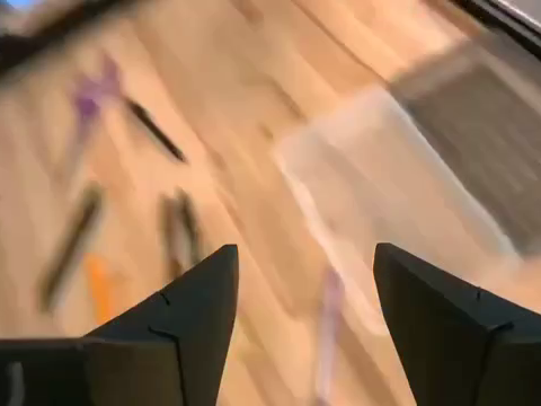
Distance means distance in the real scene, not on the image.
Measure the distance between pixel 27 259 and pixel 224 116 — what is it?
0.289 meters

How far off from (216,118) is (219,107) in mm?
16

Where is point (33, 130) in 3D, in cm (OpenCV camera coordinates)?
(-33.4, -10.2, 52.2)

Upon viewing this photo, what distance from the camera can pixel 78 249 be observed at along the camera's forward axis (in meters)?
0.426

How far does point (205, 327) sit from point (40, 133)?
0.556m

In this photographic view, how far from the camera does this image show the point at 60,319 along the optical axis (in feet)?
1.303

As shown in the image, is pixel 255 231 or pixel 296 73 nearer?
pixel 255 231

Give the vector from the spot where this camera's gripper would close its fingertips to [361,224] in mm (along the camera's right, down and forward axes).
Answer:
(74, 3, 245)

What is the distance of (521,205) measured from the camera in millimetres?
323

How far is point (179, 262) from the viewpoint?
38.8 centimetres

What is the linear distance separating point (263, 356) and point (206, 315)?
0.942ft

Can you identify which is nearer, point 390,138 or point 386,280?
point 386,280

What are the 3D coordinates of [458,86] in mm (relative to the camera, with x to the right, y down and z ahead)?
(199, -124, 381)

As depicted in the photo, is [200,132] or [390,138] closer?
[390,138]

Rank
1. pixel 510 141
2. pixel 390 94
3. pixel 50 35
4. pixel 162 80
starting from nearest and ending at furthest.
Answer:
pixel 510 141 → pixel 390 94 → pixel 162 80 → pixel 50 35

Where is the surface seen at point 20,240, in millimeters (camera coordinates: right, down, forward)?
(-304, 46, 452)

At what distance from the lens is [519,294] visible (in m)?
0.299

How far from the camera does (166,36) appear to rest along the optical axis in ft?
1.736

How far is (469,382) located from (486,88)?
392mm

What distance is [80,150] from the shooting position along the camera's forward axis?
19.08 inches

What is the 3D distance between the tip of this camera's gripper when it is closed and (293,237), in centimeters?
25.9

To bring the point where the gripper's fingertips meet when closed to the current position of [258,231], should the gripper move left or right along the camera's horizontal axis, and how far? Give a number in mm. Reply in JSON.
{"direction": "left", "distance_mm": 26}

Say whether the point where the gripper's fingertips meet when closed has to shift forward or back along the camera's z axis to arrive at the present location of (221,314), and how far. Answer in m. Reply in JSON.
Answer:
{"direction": "back", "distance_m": 0.026}

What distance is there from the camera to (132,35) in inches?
21.60

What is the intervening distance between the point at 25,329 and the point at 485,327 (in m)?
0.472

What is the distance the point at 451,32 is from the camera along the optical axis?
1.349 ft

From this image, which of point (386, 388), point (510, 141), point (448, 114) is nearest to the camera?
point (386, 388)
